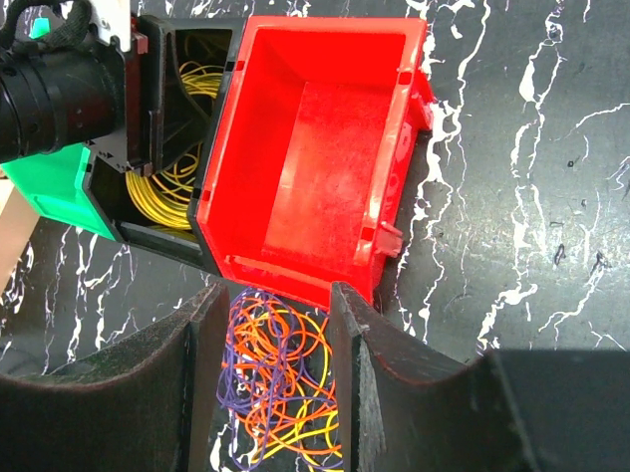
- the spot at <153, 369> ↔ the spot at <533, 427> distance (cm): 6.1
- the spot at <177, 385> ↔ the spot at <508, 177> distance (cm): 26.2
- the spot at <297, 20> ↔ the spot at <156, 158> distance (cm): 12.8
- far object the spot at <533, 427> vs the spot at <297, 20>: spot at <297, 20>
- the spot at <153, 369> z distance from camera (cm): 7.3
